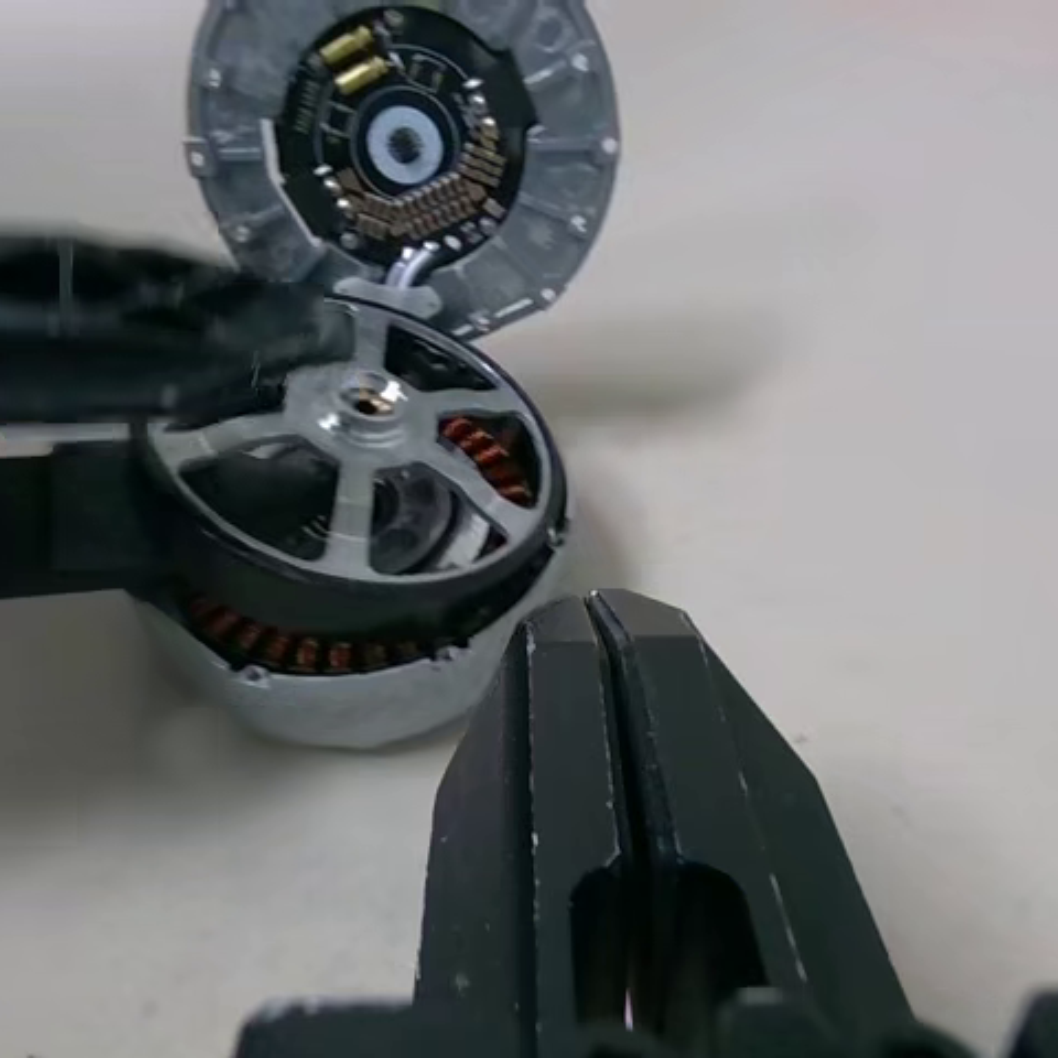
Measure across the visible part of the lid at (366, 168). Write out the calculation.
Real size ≈ 8.9 cm
Edge pixels: (192, 168), (616, 168)
Size in the image = 616 − 192 = 424 px
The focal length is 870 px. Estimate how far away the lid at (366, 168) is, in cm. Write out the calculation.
Distance from the camera = focal length × real size ÷ size in the image = 870 × 8.9 ÷ 424 = 18.3 cm
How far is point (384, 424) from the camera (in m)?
0.159
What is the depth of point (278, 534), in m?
0.147
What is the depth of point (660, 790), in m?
0.066
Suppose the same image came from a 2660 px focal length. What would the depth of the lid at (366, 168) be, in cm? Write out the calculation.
Distance from the camera = focal length × real size ÷ size in the image = 2660 × 8.9 ÷ 424 = 55.8 cm
